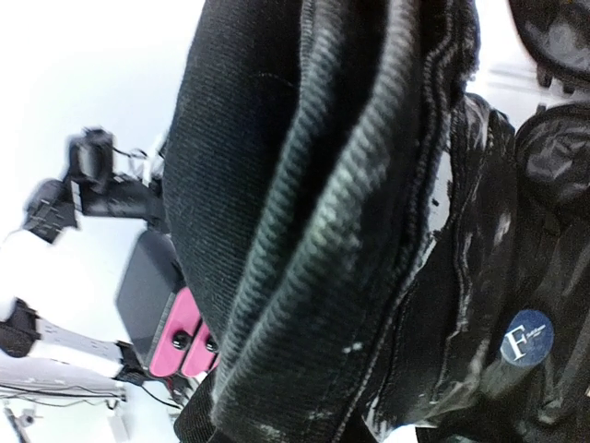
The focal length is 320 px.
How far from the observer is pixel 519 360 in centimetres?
25.1

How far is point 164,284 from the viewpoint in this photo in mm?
436

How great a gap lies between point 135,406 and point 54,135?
2.472 ft

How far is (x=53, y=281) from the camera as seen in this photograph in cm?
58.7

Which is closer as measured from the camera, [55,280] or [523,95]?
[523,95]

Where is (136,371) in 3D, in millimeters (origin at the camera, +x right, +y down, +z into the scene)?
(-321, 314, 569)

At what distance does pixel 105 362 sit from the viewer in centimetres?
51.3

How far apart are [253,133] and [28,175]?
0.681 meters

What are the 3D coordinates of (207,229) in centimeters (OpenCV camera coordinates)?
(-2.0, 0.2, 7.8)

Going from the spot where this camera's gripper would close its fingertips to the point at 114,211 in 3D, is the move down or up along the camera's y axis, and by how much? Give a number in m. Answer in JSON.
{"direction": "up", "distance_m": 0.066}

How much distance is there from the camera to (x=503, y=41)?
32.6 cm

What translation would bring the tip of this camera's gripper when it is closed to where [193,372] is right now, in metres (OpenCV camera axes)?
(-0.163, 0.204, 0.390)

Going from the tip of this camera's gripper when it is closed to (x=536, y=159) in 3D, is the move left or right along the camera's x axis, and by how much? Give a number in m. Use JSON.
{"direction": "right", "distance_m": 0.253}

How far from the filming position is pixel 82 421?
66.8 centimetres

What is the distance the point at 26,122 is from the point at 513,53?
0.859 metres

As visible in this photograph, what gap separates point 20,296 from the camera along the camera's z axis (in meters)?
0.533

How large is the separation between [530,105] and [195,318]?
57.2 centimetres

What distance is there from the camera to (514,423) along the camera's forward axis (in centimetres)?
22.7

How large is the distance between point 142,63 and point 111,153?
34.5 centimetres

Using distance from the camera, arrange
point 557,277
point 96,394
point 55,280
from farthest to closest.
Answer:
point 96,394 → point 55,280 → point 557,277

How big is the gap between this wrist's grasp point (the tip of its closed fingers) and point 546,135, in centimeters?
32.5

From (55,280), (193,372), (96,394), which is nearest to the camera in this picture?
(193,372)

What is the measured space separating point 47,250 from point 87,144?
0.387 m

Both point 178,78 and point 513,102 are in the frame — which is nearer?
point 513,102

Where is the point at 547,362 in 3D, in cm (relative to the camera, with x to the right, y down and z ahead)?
(26.2, 14.1, 22.5)

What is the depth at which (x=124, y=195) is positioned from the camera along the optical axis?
0.397 meters

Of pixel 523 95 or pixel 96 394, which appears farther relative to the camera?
pixel 96 394
